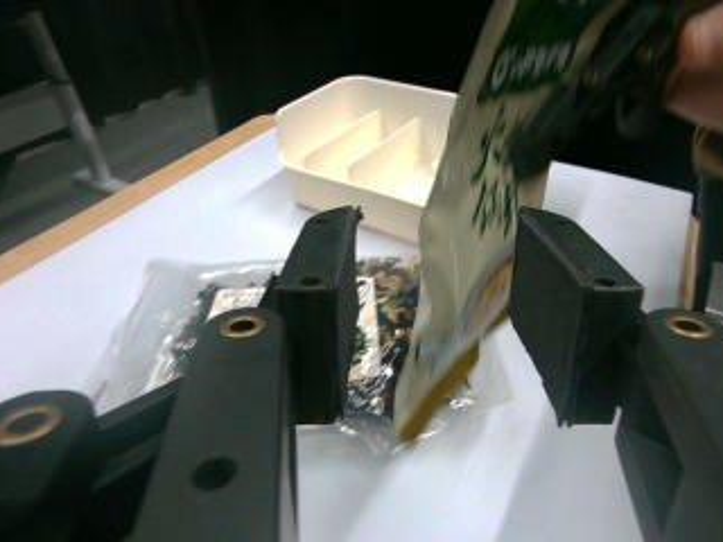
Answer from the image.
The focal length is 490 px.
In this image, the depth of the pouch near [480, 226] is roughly 19.9 centimetres.
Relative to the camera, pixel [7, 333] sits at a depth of 39.1 centimetres.
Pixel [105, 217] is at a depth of 53.4 centimetres.
